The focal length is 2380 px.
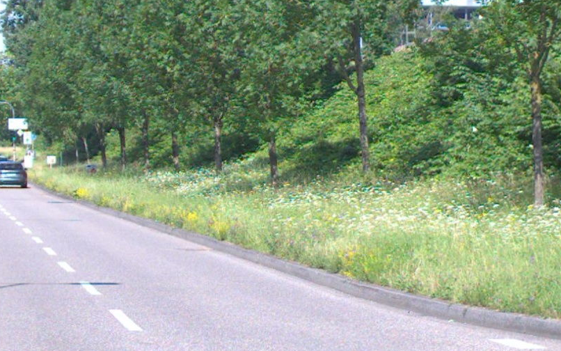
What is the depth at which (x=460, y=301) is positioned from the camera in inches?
941

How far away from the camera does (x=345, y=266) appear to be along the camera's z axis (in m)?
30.3

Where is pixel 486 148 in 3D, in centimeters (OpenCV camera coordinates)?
(460, -60, 5333)

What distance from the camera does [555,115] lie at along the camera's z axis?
45.7 meters

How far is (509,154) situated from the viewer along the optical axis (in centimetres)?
4474

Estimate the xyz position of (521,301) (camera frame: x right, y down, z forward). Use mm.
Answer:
(2273, 1184, 22493)

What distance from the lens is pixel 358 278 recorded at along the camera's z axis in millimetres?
28908

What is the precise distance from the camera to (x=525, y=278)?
23.1 meters

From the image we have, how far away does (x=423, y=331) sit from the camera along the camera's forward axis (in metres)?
21.0

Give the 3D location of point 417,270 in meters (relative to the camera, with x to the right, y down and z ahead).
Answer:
(1.53, 1.05, 26.64)

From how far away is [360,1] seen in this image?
50318 mm

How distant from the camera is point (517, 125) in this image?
48.2 metres

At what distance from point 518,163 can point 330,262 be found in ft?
53.2
